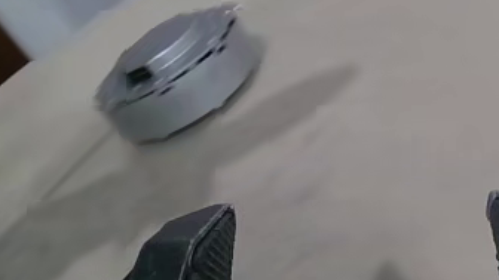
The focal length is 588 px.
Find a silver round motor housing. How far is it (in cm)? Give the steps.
Location: (179, 72)
Endpoints: (107, 116), (249, 32)
Apparent size = sqrt((249 - 107)^2 + (116 - 32)^2) = 165 px
Real size ≈ 9.1 cm
Depth = focal length * real size / apparent size = 588 * 9.1 / 165 = 32.4 cm
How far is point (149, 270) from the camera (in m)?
0.074
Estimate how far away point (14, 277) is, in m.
0.286
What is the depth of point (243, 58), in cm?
32.0
